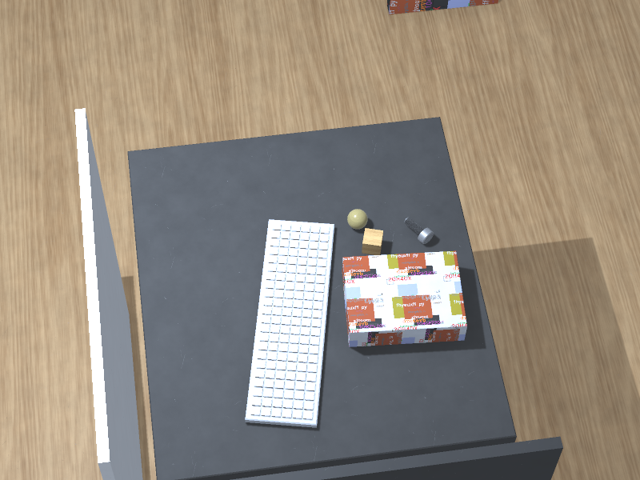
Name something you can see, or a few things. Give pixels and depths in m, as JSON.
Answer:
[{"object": "ball", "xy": [357, 218], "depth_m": 2.726}, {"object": "block", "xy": [372, 242], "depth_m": 2.699}]

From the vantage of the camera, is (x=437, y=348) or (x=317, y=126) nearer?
(x=437, y=348)

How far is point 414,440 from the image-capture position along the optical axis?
2.516 metres

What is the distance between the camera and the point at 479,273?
3.504 metres

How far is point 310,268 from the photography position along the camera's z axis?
8.818 feet

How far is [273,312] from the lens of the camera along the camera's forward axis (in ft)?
8.645

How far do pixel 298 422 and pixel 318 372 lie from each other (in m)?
0.108

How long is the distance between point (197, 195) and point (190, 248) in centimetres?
12.5

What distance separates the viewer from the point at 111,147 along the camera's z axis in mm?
3699

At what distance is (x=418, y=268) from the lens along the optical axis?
8.675ft

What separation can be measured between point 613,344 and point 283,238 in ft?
3.499

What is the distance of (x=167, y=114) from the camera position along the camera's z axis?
3759mm

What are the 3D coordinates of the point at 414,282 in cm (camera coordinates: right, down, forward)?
(17.7, 7.9, 262.8)

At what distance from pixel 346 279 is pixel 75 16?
65.52 inches

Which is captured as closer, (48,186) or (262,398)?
(262,398)

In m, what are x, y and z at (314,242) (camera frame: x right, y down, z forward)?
(-0.010, 0.004, 2.720)

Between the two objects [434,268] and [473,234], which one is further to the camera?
[473,234]

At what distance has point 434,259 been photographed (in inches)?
104.52
